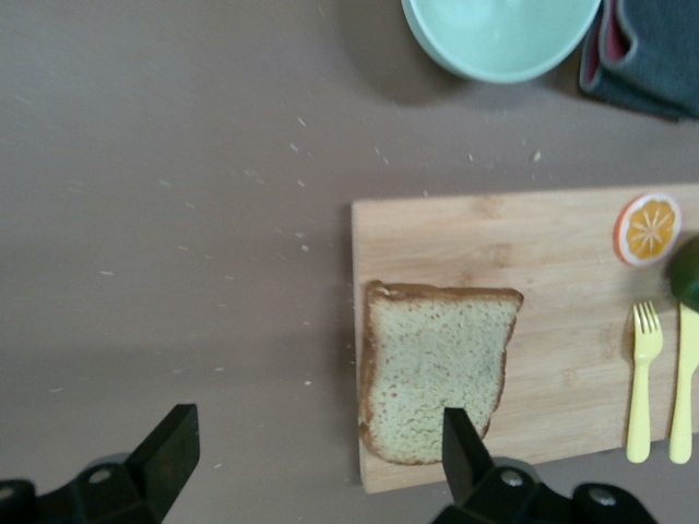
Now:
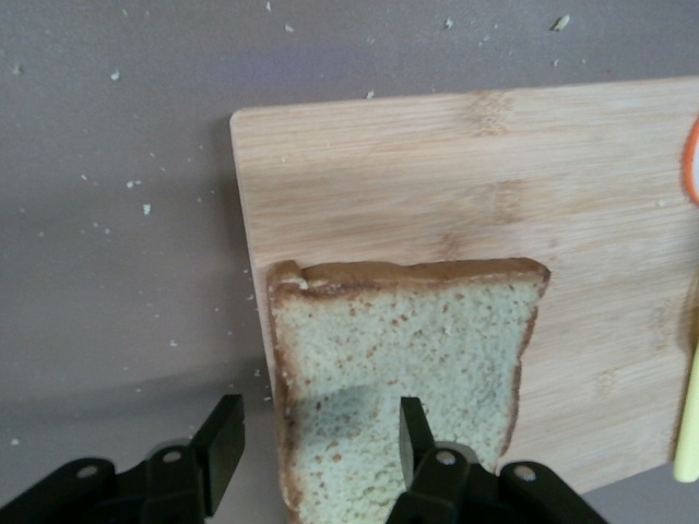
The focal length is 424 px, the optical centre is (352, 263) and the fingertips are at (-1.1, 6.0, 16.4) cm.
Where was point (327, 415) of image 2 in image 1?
[392, 367]
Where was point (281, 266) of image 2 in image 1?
[374, 282]
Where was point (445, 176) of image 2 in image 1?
[465, 239]
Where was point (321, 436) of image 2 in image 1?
[387, 379]
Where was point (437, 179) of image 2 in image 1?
[460, 241]
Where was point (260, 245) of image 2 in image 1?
[363, 270]
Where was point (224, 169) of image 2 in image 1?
[345, 230]
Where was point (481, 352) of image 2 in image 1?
[481, 340]
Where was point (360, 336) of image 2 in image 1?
[413, 323]
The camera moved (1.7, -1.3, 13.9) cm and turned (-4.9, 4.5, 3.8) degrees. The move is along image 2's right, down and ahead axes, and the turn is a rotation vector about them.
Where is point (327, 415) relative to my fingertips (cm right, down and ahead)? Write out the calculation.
Match in image 1: (392, 367)
Lens distortion: small
With the camera's turn undone = (392, 367) rotated by (4.9, -4.5, -3.8) degrees = (364, 327)
Disparity in y = 327 − 415 = -88 px
Pixels from centre = 327 − 263 = 64 px
Depth = (focal length × move down − pixels from centre × move ahead) ÷ disparity = (424 × (-1.3) − 64 × 13.9) ÷ (-88) = (-551.2 − 889.6) ÷ (-88) = -1440.8 ÷ (-88) = 16.4 cm
Right of the camera = (x − centre x) × depth ÷ focal length = (327 − 352) × 16.4 ÷ 424 = -1.0 cm
Down from the camera = (y − centre y) × depth ÷ focal length = (415 − 263) × 16.4 ÷ 424 = 5.9 cm
From the fingertips = (right, down, depth) − fingertips = (-1.0, 5.9, 16.4) − (-1.1, 6.0, 16.4) = (0.1, -0.1, 0.0) cm
Would closing now pinch that exact spot? yes
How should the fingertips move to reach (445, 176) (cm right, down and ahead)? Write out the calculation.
Match in image 1: (465, 239)
Lens distortion: small
With the camera's turn undone = (465, 239) rotated by (4.9, -4.5, -3.8) degrees = (428, 197)
Disparity in y = 197 − 176 = 21 px
Pixels from centre = 197 − 263 = -66 px
Depth = (focal length × move down − pixels from centre × move ahead) ÷ disparity = (424 × (-1.3) − (-66) × 13.9) ÷ 21 = (-551.2 − (-917.4)) ÷ 21 = 366.2 ÷ 21 = 17.4 cm
Right of the camera = (x − centre x) × depth ÷ focal length = (445 − 352) × 17.4 ÷ 424 = 3.8 cm
Down from the camera = (y − centre y) × depth ÷ focal length = (176 − 263) × 17.4 ÷ 424 = -3.6 cm
From the fingertips = (right, down, depth) − fingertips = (3.8, -3.6, 17.4) − (-1.1, 6.0, 16.4) = (4.9, -9.6, 1.0) cm
Would closing now pinch that exact spot? no
